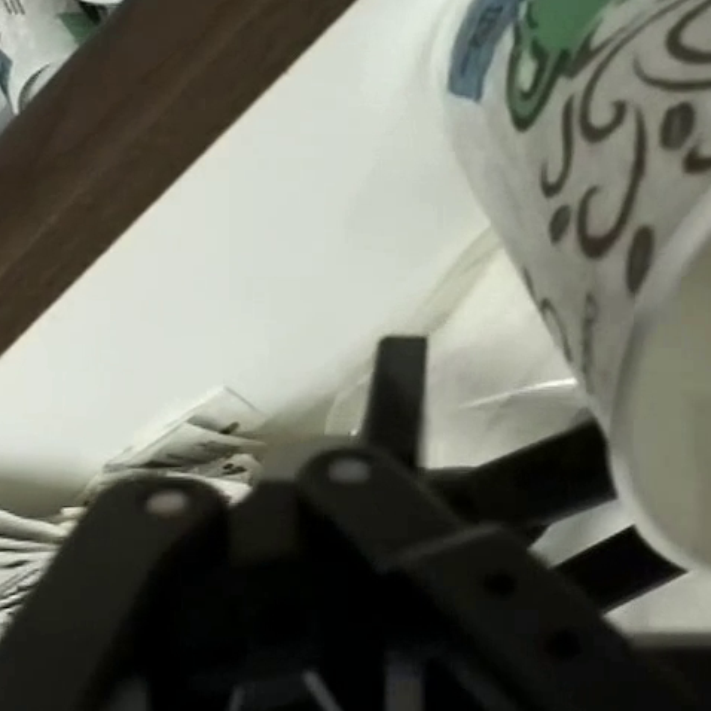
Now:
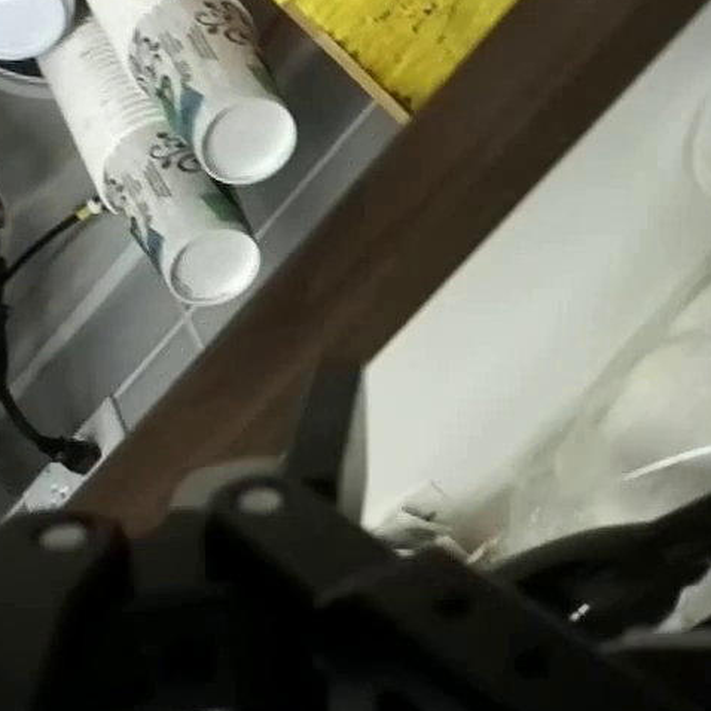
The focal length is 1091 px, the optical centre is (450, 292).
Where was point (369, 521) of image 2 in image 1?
[148, 433]
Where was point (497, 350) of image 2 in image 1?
[305, 232]
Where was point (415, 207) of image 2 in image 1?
[194, 35]
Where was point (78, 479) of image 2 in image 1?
out of view
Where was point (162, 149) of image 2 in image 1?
out of view
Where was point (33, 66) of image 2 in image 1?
out of view
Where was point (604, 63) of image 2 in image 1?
out of view
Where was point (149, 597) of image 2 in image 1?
on the gripper
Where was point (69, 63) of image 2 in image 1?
out of view
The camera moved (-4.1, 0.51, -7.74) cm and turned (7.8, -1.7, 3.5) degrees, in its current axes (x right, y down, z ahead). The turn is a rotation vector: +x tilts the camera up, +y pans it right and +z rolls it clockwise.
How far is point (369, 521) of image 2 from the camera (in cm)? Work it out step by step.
Match in image 1: (148, 433)
Lens distortion: small
With the camera's turn undone = (148, 433) rotated by (-7.8, 1.7, -3.5) degrees = (188, 604)
Parallax in x = 188 - 369 = -181 px
Pixels from centre = 188 - 450 = -262 px
Depth = (focal length * move right - pixels from centre * move ahead) / parallax = (1091 * (-4.1) - (-262) * (-7.74)) / (-181) = (-4473.1 - 2027.88) / (-181) = -6500.98 / (-181) = 35.9 cm
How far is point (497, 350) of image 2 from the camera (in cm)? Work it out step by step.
Match in image 1: (305, 232)
Lens distortion: small
With the camera's turn undone = (305, 232) rotated by (-7.8, 1.7, -3.5) degrees = (339, 389)
Parallax in x = 339 - 497 = -158 px
Pixels from centre = 339 - 450 = -111 px
Depth = (focal length * move right - pixels from centre * move ahead) / parallax = (1091 * (-4.1) - (-111) * (-7.74)) / (-158) = (-4473.1 - 859.14) / (-158) = -5332.24 / (-158) = 33.7 cm
